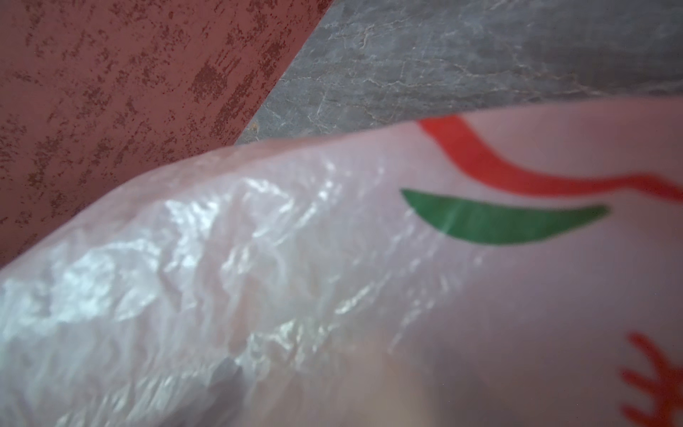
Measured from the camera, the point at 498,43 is 6.0 inches away.
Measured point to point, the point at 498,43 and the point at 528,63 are 1.0 inches apart.
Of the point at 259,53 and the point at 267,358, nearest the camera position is the point at 267,358.
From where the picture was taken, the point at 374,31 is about 8.3 inches away.
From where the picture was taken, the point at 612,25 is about 4.9 inches away.
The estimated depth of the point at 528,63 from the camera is 5.5 inches.
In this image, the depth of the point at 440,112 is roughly 6.2 inches.
